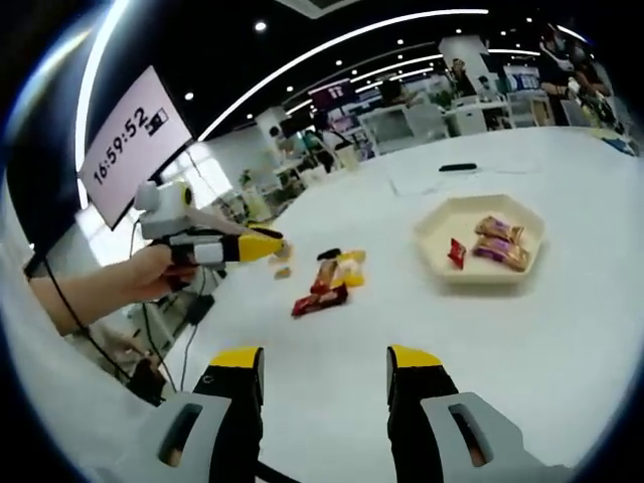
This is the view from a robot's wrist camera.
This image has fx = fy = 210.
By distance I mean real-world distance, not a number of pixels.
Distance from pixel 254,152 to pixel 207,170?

Close to 127.0 cm.

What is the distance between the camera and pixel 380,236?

About 40.2 cm from the camera.

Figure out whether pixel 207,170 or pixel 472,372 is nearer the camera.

Pixel 472,372 is nearer.

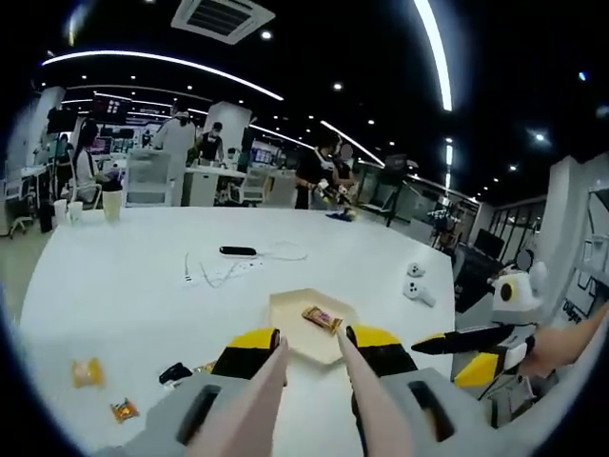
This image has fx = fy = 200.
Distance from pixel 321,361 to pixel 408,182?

Close to 586.6 cm.

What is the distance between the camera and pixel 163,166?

About 129.6 cm from the camera.

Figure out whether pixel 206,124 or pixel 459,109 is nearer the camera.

Pixel 459,109 is nearer.

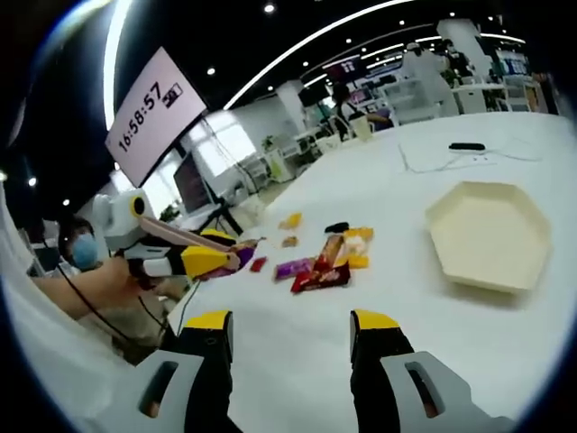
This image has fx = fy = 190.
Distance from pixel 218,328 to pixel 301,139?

Close to 383.3 cm.

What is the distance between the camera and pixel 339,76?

About 201.6 cm from the camera.

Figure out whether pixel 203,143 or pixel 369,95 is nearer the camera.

Pixel 369,95 is nearer.

